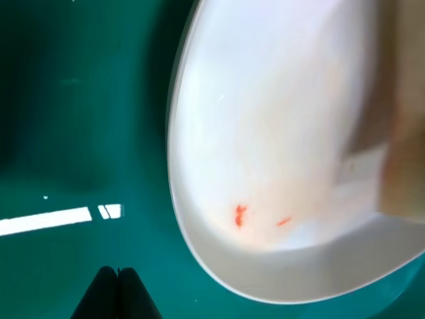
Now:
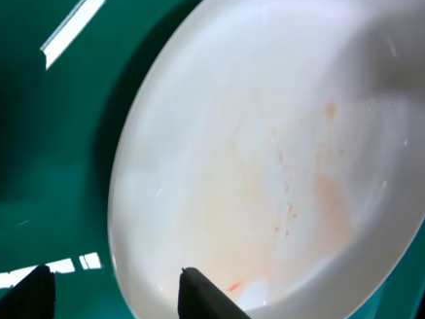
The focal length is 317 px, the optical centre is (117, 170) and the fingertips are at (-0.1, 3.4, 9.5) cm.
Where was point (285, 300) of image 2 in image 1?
[333, 242]
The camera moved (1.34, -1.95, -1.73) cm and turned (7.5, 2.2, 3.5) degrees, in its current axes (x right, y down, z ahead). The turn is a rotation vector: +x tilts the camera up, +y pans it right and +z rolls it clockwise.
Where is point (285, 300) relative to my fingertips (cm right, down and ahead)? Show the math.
In image 1: (333, 242)
Lens distortion: small
Corrected for the turn = (333, 242) rotated by (-7.5, -2.2, -3.5) degrees = (328, 271)
Parallax in x = 328 - 285 = 43 px
Pixels from centre = 328 - 117 = 211 px
Depth = (focal length * move right - pixels from centre * move ahead) / parallax = (317 * 1.34 - 211 * (-1.73)) / 43 = (424.78 - (-365.03)) / 43 = 789.81 / 43 = 18.4 cm
Right of the camera ~ 9.9 cm
Down from the camera ~ 7.6 cm
Offset = (right, down, depth) - fingertips = (9.9, 7.6, 18.4) - (-0.1, 3.4, 9.5) = (10.0, 4.2, 8.9) cm
If I closed now, would that point be between the fingertips? no
